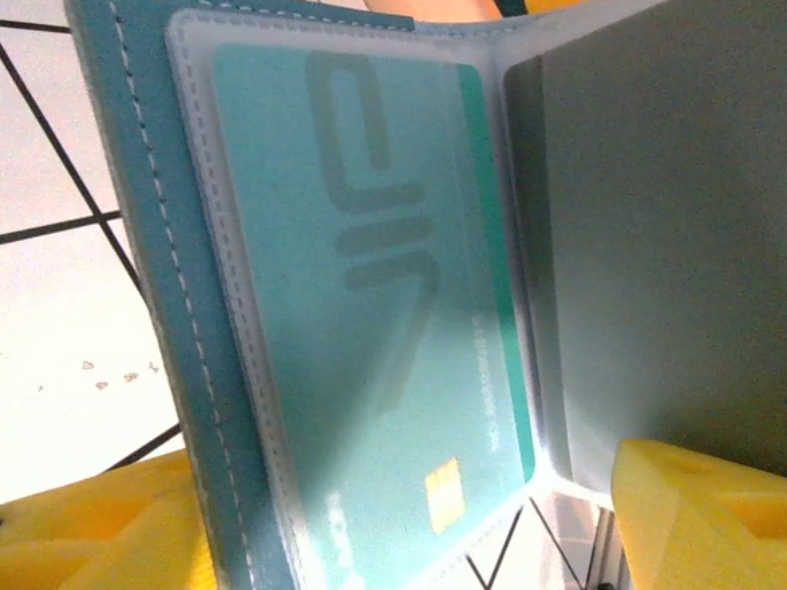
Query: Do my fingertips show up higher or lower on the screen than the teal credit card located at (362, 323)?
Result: Lower
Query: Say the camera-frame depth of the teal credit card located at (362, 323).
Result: ~0.075 meters
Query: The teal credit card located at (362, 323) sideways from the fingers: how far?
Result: Left: 0.010 meters
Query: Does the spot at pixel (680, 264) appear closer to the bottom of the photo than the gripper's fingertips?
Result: No
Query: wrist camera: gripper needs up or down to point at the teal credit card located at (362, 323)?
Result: Up
